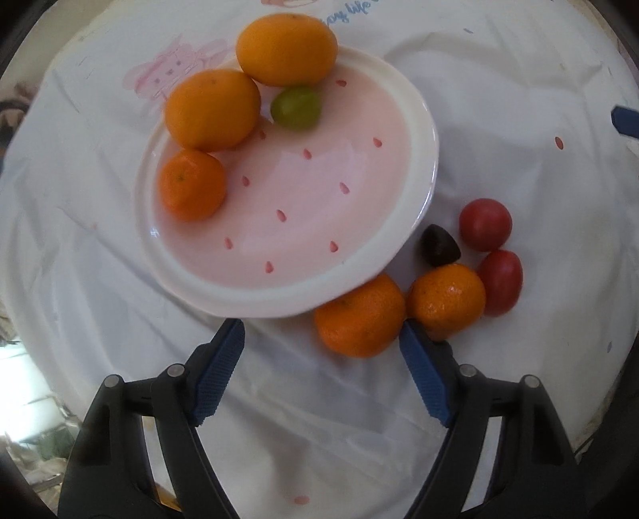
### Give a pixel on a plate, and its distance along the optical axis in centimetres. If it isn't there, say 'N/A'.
(419, 120), 11.5 centimetres

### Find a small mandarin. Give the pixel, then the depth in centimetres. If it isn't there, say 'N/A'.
(192, 186), 11.7 centimetres

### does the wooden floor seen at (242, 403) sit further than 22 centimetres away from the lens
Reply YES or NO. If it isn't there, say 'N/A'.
N/A

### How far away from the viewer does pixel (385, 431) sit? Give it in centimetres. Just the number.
11.6

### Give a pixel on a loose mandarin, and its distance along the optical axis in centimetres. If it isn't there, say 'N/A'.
(360, 315), 10.5 centimetres

